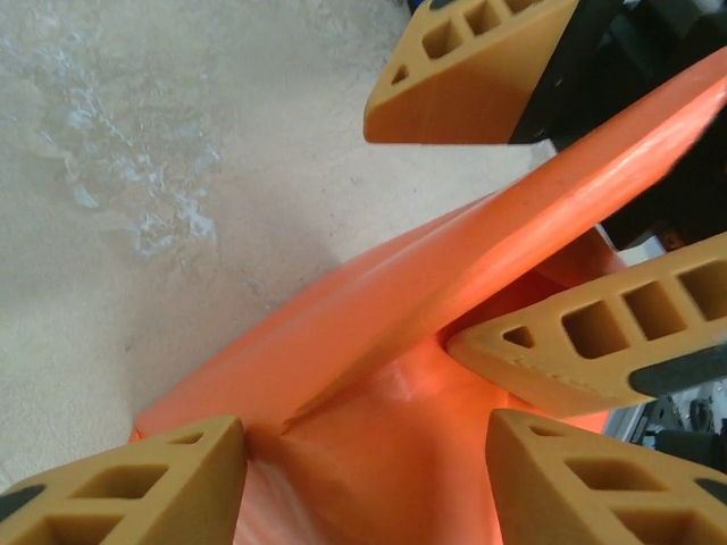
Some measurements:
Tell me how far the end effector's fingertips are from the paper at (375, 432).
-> 0.4 centimetres
